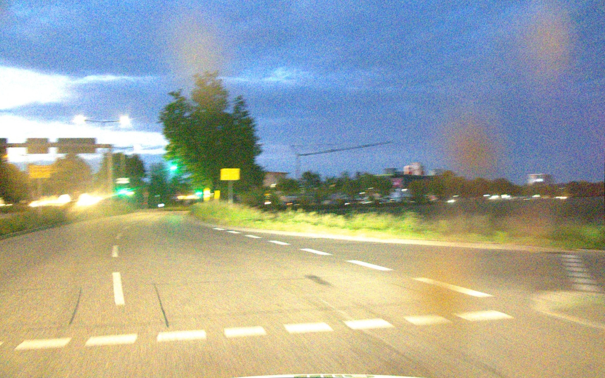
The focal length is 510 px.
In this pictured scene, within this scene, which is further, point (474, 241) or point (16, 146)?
point (16, 146)

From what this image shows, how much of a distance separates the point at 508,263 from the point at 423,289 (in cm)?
345

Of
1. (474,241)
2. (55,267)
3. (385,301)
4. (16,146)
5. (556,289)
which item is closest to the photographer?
(385,301)

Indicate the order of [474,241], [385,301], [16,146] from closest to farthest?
[385,301]
[474,241]
[16,146]

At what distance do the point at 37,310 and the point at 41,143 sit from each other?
2122 inches

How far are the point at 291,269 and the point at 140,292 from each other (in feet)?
10.5

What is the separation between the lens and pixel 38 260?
12.3 m

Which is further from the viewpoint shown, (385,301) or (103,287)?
(103,287)

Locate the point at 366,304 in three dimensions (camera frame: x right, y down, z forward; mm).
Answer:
(798, 1536, 6893)

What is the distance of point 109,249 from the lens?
14661 mm

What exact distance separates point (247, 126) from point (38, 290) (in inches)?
1304

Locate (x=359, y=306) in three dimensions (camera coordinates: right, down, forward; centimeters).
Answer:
(68, 153, 677)

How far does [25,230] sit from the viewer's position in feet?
68.3

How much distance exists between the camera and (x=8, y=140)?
5389cm

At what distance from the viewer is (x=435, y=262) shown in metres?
10.9

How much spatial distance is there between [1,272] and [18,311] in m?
4.29

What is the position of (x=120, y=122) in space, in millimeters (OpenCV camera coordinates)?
(-17173, -5525, 46659)

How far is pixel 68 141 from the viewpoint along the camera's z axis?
5499cm

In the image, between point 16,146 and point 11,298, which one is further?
point 16,146

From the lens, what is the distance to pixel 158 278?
30.8ft

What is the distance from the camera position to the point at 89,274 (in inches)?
399

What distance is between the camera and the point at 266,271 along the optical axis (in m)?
10.2

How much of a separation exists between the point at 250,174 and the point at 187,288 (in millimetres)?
36623
